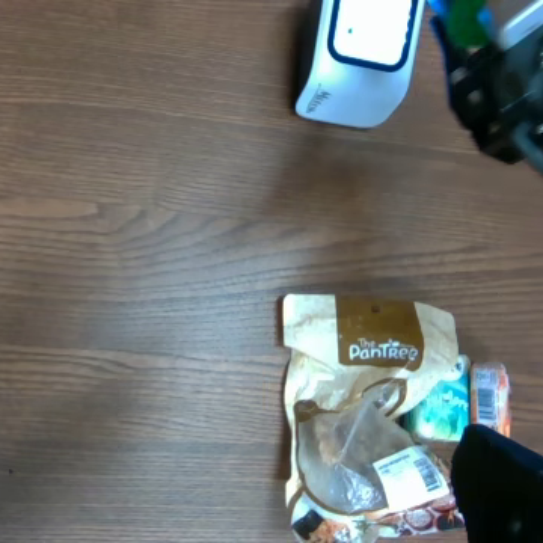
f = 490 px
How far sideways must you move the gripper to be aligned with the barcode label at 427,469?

right: 16.3 cm

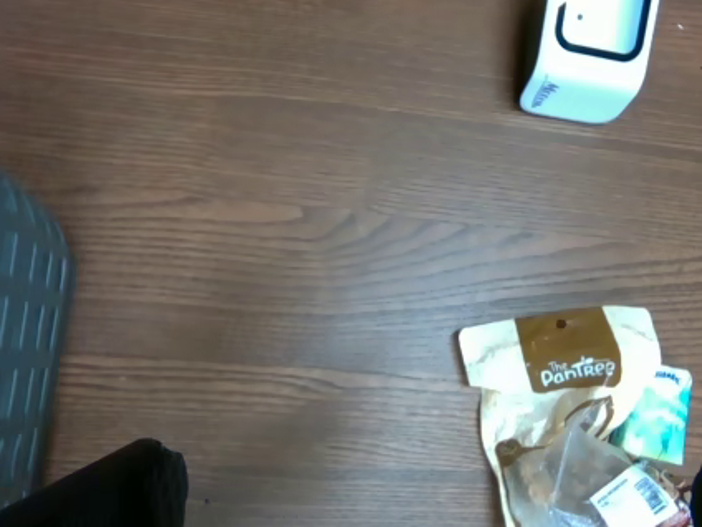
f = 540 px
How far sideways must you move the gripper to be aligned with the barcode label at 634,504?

right: 14.0 cm

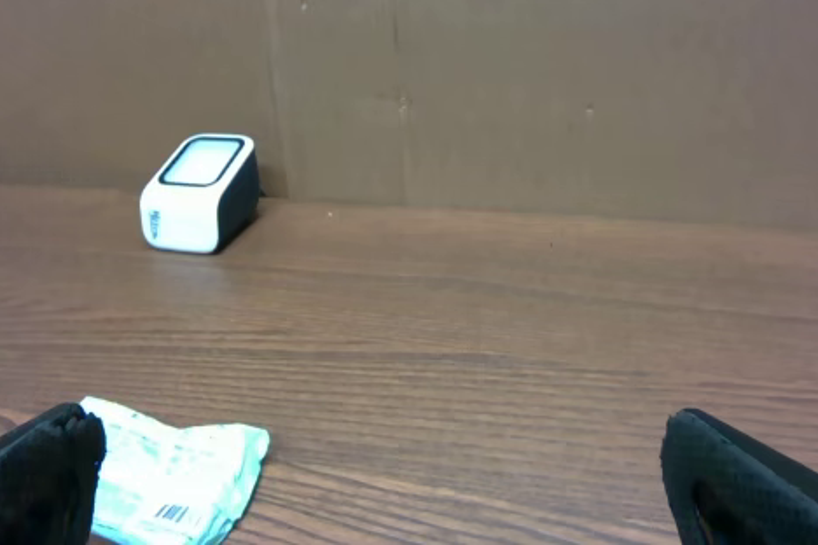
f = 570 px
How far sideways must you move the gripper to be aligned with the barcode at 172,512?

left: 11.0 cm

